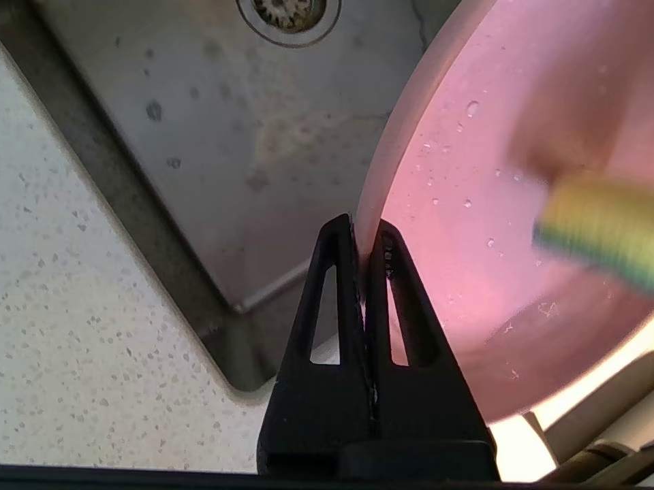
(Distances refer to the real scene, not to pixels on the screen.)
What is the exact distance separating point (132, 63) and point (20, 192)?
27.5cm

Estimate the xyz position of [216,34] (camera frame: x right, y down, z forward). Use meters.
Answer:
(-0.119, -0.228, 0.476)

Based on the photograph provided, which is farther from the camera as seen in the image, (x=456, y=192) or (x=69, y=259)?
(x=69, y=259)

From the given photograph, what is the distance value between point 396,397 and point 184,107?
45.1 centimetres

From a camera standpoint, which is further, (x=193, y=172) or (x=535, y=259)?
(x=193, y=172)

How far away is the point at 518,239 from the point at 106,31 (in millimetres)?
455

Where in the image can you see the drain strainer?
(288, 13)

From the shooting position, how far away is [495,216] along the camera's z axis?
0.171m

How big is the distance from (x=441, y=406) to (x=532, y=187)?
12.6 cm

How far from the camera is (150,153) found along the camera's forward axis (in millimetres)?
449

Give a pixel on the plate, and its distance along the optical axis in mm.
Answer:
(486,204), 165 mm

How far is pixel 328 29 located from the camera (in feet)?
1.680

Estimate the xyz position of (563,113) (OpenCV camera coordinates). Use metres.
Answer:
(0.085, -0.047, 0.162)

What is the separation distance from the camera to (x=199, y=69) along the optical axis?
469 millimetres

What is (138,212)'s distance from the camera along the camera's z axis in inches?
17.15

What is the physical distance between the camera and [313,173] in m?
0.495

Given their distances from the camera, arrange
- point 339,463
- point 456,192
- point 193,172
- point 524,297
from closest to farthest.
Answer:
point 339,463, point 456,192, point 524,297, point 193,172

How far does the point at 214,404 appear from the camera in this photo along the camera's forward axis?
0.816ft

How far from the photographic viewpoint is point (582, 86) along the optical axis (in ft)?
0.522
